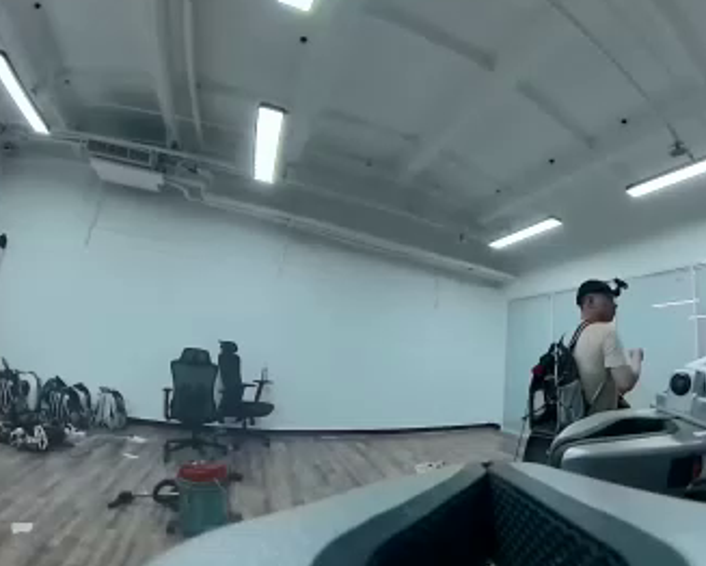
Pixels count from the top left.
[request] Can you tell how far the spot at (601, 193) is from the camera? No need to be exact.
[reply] I'd say 138 in.
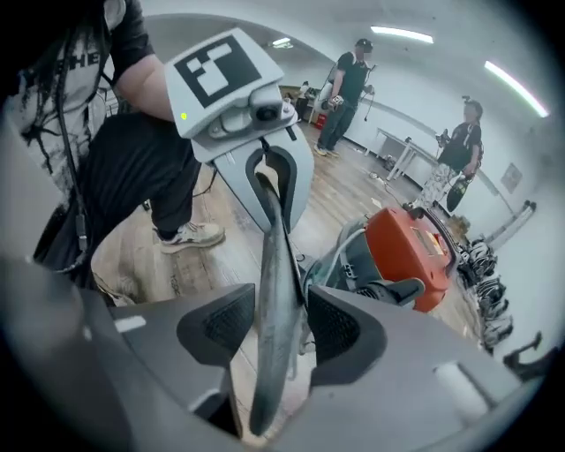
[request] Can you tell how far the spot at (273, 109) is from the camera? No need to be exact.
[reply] I'd say 4 in.
